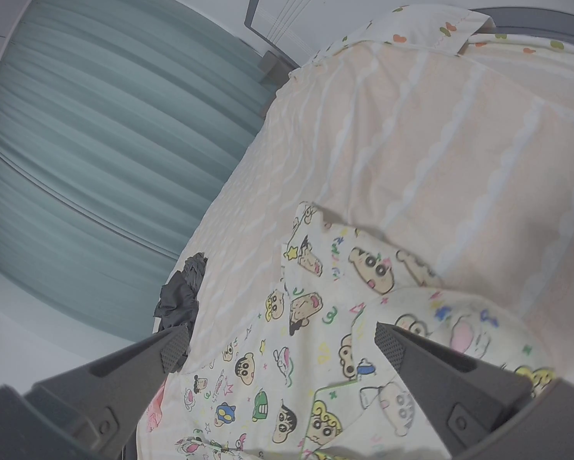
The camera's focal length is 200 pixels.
Q1. From this vantage point, how far off is the spot at pixel (218, 256) (inches)?
A1. 26 inches

Q2. Who's farther from the camera here, the spot at pixel (454, 245) or the spot at pixel (275, 240)?
A2. the spot at pixel (275, 240)

Q3. Next: the spot at pixel (303, 223) or the spot at pixel (190, 110), which is closer to the camera?
A3. the spot at pixel (303, 223)

Q4. Which one is less deep in the scene, the spot at pixel (318, 236) or the spot at pixel (358, 324)?
A4. the spot at pixel (358, 324)

Q5. Give an estimate of the distance between the spot at pixel (303, 223) and the spot at pixel (358, 324). Use inches.
A5. 7 inches

Q6. Calculate the distance from the spot at pixel (275, 240) to the spot at pixel (190, 110). Use inches.
A6. 51 inches

Q7. How far is it from the spot at pixel (318, 236) over to the spot at pixel (454, 245) (inches)?
A7. 6 inches

